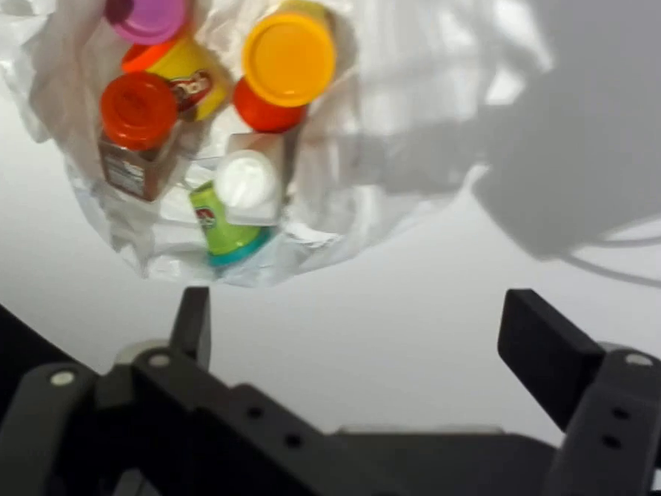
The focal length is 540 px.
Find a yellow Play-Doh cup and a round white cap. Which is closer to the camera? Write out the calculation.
Yellow Play-Doh cup: pixel (290, 42), depth ~ 29.0 cm
Round white cap: pixel (244, 182), depth ~ 32.6 cm
Compare the depths: 29.0 < 32.6
Closer to the camera: yellow Play-Doh cup
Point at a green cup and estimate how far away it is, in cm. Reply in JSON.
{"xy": [234, 241], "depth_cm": 38.5}
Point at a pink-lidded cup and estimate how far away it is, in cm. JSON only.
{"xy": [145, 9], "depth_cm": 29.4}
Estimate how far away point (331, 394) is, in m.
0.578
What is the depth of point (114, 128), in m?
0.311
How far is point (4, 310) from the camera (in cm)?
63.8
